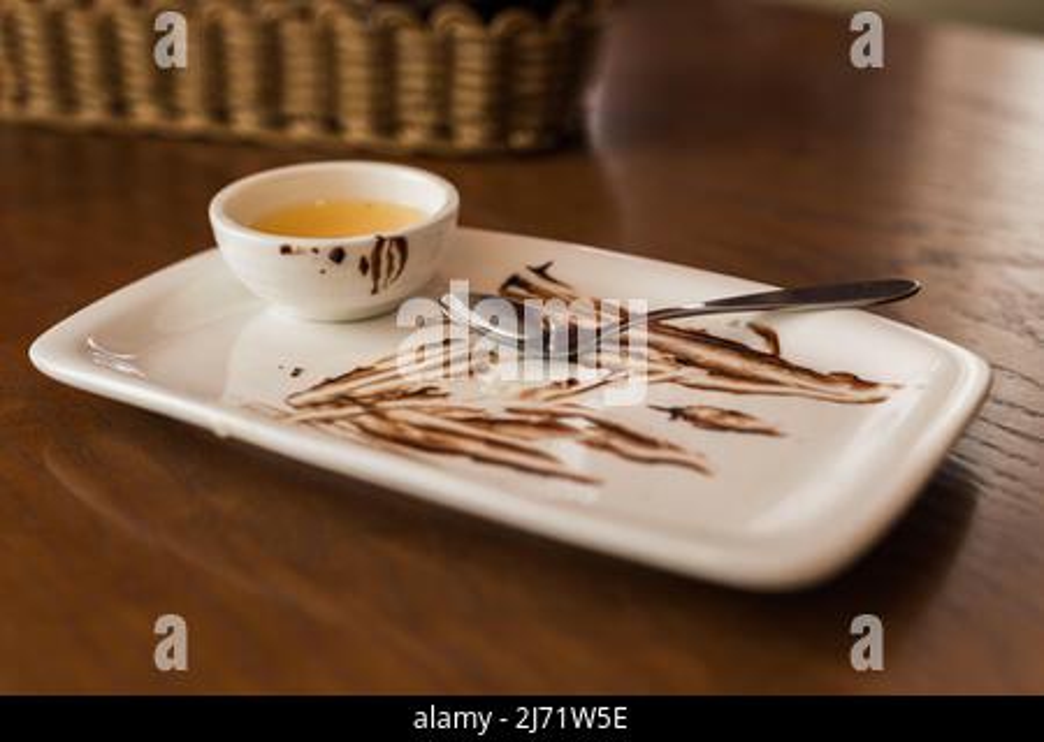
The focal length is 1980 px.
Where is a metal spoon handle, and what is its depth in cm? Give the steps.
Location: (799, 297)
Opposite edges: (646, 316), (919, 286)
Size in pixels = √((919 − 646)² + (316 − 286)²) = 275 px
Real size ≈ 7.6 cm
Distance from the camera = focal length × real size / size in pixels = 1980 × 7.6 / 275 = 54.7 cm
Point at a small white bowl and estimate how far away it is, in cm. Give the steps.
Location: (335, 256)
Opposite edges: (219, 242), (451, 233)
Size in pixels = √((451 − 219)² + (242 − 233)²) = 232 px
Real size ≈ 6.5 cm
Distance from the camera = focal length × real size / size in pixels = 1980 × 6.5 / 232 = 55.5 cm
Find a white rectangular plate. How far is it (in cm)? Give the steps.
Location: (588, 460)
Opposite edges: (38, 342), (936, 460)
Size in pixels = √((936 − 38)² + (460 − 342)²) = 906 px
Real size ≈ 22.6 cm
Distance from the camera = focal length × real size / size in pixels = 1980 × 22.6 / 906 = 49.4 cm
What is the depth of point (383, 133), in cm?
73.9
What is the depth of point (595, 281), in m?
0.59
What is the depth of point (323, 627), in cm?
45.3
